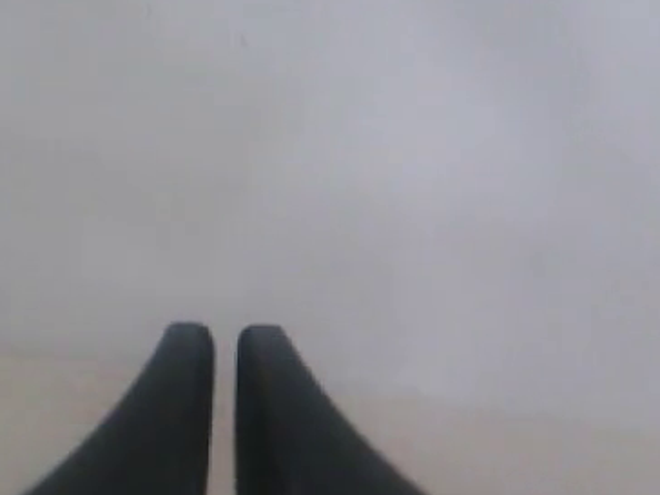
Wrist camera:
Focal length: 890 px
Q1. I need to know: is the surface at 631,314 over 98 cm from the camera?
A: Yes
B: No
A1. B

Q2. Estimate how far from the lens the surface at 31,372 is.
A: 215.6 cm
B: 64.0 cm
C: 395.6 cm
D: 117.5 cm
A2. B

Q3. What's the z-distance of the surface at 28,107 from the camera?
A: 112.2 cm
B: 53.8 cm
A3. B

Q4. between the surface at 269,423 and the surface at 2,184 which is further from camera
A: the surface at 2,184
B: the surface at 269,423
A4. A

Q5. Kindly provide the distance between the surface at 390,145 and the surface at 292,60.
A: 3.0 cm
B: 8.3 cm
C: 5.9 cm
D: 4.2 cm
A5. B

